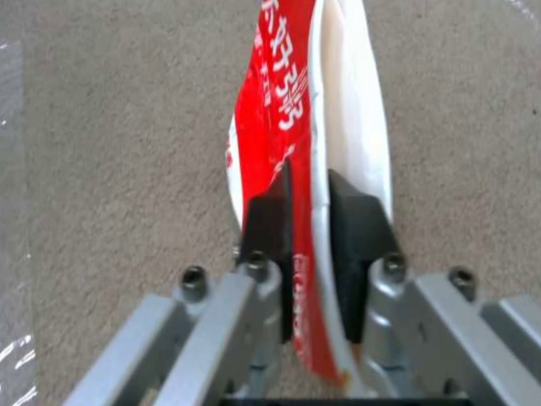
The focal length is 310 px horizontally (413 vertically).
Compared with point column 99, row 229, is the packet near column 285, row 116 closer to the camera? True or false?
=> True.
